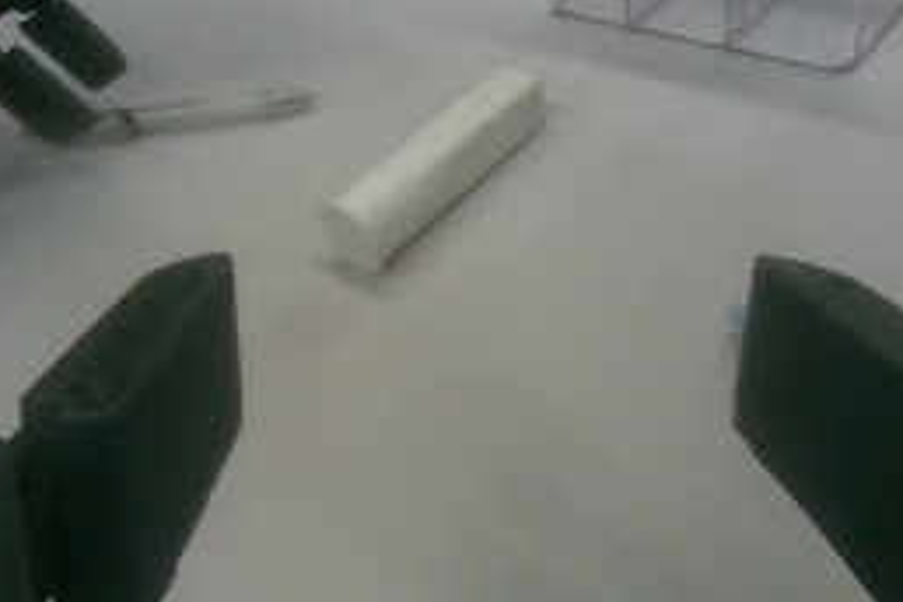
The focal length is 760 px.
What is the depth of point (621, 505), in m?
0.168
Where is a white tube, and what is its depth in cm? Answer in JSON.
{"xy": [488, 120], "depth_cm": 25.1}
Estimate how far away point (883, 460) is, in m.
0.074
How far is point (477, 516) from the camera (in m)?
0.174
